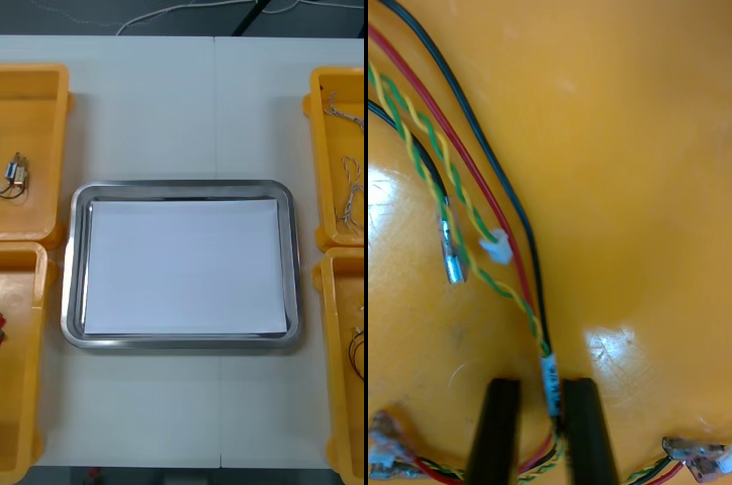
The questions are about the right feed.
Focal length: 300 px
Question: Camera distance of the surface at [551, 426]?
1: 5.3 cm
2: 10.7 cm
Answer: 2

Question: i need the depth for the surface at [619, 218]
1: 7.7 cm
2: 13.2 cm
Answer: 1

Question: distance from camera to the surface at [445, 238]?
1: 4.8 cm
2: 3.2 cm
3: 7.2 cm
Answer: 3

